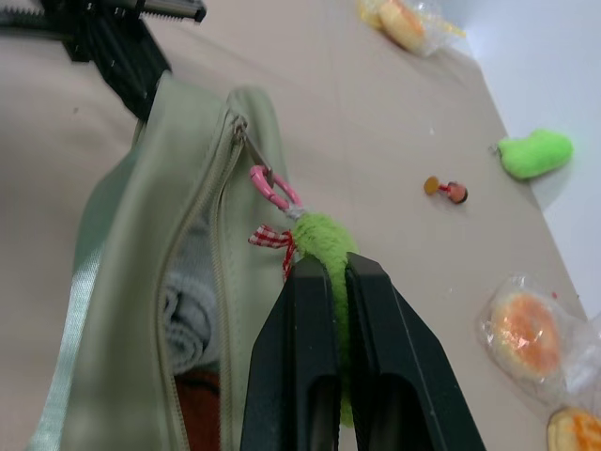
distance the green plush keychain near (319, 246) and the point at (144, 273)
I need it in mm.
Answer:
Close to 58 millimetres.
Give me the range from the camera to the green plush keychain near (319, 246). I need it in mm.
Answer:
It's about 91 millimetres away.
Estimate depth: the point at (144, 273). I need it in mm.
Answer:
114 millimetres, roughly.
Need to know the nearer one: the point at (148, 241) or the point at (302, 278).
Answer:
Pretty sure it's the point at (302, 278).
Determine whether the point at (232, 284) is positioned farther from the camera than the point at (15, 23). Return a boolean.
Answer:
False
I'd like to know the distance between the point at (302, 278) and the point at (165, 260). I need it in mm.
Answer:
My estimate is 58 millimetres.
Range to the point at (165, 260) (mm)?
Answer:
That's 117 millimetres.
